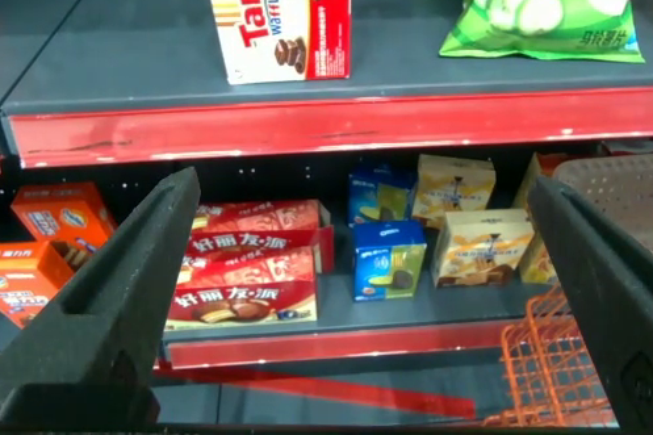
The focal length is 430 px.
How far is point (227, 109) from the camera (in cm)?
30.5
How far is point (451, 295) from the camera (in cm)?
64.7
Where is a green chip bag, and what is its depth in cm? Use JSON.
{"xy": [536, 7], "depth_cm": 31.5}
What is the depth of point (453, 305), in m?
0.637
